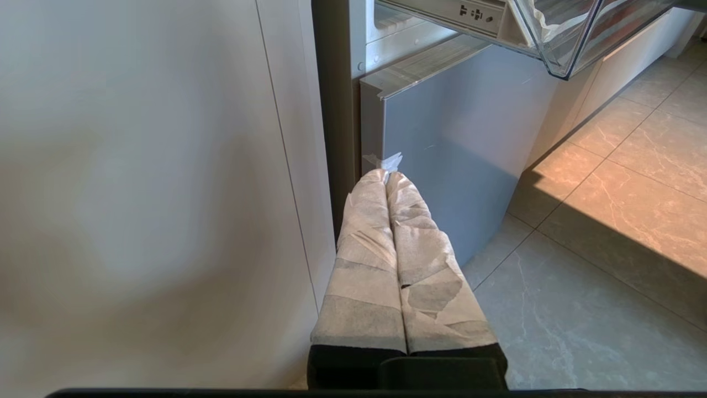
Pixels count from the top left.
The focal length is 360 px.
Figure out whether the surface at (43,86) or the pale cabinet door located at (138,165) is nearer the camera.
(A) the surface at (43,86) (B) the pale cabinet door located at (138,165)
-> A
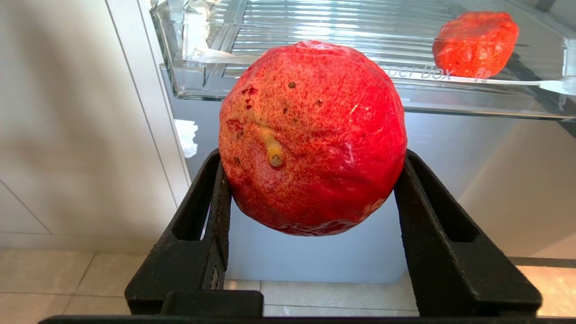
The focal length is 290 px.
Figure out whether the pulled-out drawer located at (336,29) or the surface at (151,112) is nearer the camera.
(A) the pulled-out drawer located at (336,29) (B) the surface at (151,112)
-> A
